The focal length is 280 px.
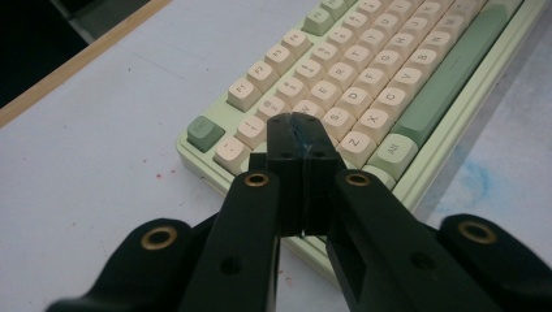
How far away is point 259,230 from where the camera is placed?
60mm

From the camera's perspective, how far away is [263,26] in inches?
11.53

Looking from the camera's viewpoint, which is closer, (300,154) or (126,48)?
(300,154)

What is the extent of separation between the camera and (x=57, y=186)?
0.778 feet

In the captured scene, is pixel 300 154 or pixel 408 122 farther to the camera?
pixel 408 122

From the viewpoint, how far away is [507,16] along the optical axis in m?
0.181

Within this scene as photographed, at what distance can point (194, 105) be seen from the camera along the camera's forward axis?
0.824 ft

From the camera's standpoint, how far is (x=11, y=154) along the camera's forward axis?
0.280m

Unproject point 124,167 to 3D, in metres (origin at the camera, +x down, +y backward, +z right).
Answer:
(0.009, -0.231, -0.124)

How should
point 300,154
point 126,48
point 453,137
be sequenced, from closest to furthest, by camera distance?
1. point 300,154
2. point 453,137
3. point 126,48

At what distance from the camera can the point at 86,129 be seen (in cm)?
27.2

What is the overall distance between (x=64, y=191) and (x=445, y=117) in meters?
0.283

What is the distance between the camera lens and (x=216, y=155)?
6.57 inches

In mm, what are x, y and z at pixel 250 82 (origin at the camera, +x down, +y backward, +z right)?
(-51, -195, -18)

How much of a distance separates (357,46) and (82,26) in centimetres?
159.9

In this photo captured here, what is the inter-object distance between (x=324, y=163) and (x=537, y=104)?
0.169m

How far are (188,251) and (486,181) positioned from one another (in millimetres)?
162

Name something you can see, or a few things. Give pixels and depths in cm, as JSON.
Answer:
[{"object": "keys", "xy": [339, 91], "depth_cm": 17.8}]
